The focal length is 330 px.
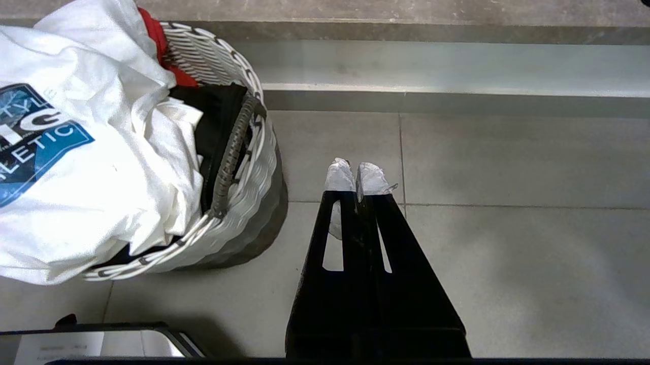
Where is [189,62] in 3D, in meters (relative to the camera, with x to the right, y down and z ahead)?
(-0.217, -0.196, 0.530)

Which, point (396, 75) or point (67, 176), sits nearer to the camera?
point (67, 176)

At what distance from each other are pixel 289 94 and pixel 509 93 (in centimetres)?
49.9

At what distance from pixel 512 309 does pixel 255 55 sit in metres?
0.722

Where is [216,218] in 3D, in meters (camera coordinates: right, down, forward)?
(-0.117, 0.038, 0.357)

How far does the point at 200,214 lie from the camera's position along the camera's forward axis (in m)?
0.369

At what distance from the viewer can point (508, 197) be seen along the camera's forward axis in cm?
72.9

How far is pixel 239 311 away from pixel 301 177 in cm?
31.1

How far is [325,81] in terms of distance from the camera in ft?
2.422

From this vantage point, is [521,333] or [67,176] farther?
[521,333]

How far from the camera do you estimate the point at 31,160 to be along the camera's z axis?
1.069 ft

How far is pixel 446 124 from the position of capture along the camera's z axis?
789mm

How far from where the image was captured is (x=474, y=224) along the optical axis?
70.7 cm

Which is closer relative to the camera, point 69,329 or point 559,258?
point 69,329

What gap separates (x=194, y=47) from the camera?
0.495 m

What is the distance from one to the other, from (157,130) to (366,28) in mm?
387

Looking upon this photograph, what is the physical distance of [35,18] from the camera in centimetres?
57.7

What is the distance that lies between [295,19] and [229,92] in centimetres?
21.0

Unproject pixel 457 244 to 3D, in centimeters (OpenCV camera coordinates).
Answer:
(28.1, 12.9, 69.3)

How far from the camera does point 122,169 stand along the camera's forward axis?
0.333 metres

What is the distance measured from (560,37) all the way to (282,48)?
0.500m
